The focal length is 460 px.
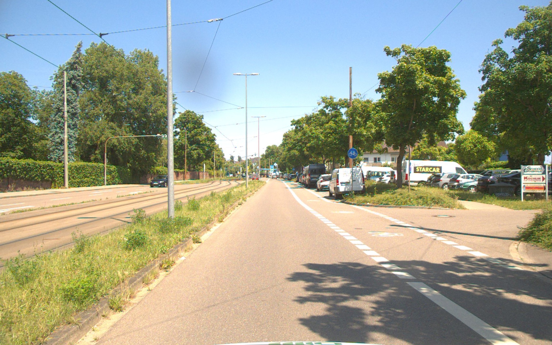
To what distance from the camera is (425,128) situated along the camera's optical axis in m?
25.1

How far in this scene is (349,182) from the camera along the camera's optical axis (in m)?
29.2

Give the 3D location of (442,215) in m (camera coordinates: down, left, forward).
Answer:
(1.63, -6.02, 17.20)

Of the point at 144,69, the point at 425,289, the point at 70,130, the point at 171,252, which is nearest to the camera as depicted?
the point at 425,289

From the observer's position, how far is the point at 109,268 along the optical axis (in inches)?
249

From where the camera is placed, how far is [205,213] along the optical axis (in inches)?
598

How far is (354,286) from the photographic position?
6.50 metres

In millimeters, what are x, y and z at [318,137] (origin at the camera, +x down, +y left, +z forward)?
(-3209, -3988, 48446)

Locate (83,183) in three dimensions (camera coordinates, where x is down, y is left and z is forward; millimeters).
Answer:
(1336, 20561, 48450)

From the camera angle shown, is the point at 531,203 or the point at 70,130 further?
the point at 70,130

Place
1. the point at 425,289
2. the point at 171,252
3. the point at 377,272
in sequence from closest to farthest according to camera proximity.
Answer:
the point at 425,289
the point at 377,272
the point at 171,252

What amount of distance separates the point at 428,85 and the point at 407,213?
787cm

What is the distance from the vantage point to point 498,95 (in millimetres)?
24299

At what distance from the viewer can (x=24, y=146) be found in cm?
5145

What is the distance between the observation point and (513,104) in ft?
79.9

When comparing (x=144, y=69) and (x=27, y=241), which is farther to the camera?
(x=144, y=69)

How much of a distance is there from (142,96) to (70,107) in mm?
10555

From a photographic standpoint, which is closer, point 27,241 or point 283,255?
point 283,255

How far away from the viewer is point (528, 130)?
2370cm

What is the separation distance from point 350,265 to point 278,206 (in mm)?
13661

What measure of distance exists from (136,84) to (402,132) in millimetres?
44280

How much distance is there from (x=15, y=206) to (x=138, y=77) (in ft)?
129

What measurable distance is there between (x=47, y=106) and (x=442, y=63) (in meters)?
46.9
